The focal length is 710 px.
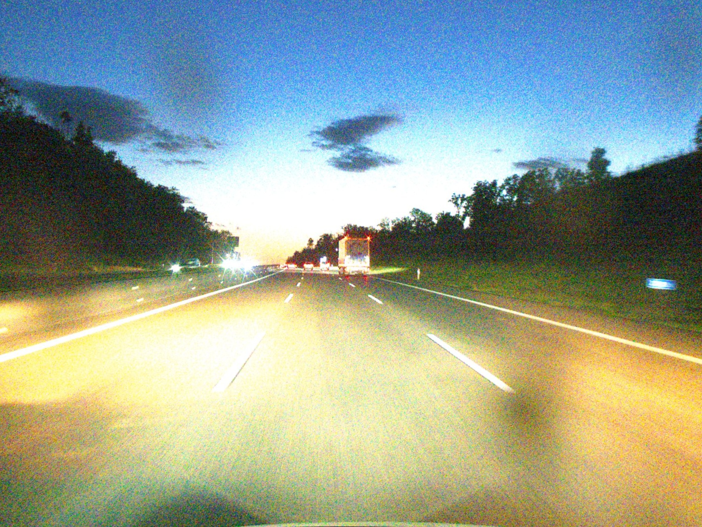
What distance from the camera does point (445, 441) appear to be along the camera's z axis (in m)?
5.90

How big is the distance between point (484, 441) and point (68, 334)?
33.0 feet

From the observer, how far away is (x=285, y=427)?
20.7 feet

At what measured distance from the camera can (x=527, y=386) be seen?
27.8 ft

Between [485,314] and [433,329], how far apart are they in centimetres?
473

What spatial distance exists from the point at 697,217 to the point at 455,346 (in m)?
25.4

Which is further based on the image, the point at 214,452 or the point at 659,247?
the point at 659,247

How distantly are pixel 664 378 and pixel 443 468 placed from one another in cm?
515

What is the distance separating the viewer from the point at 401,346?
12.1 m

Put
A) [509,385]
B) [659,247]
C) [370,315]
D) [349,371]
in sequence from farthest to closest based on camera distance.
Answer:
[659,247], [370,315], [349,371], [509,385]

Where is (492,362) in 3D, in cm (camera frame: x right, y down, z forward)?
(206, 137, 1033)

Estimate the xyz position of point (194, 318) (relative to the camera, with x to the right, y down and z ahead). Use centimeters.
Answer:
(-385, 128, 1741)

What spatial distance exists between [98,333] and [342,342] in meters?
4.93

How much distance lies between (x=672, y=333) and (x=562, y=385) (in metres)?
7.14

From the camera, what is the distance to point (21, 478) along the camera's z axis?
4.77 metres

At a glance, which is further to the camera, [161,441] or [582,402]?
[582,402]

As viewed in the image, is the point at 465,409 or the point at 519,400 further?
the point at 519,400

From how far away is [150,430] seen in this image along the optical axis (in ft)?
20.0

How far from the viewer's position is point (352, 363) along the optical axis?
10.2 m

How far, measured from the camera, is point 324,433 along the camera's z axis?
6.12 metres

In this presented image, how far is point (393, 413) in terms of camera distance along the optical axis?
683 centimetres

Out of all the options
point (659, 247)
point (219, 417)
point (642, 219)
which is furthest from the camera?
point (642, 219)

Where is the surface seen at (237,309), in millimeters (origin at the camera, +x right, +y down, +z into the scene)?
(-3205, 1245, 19873)
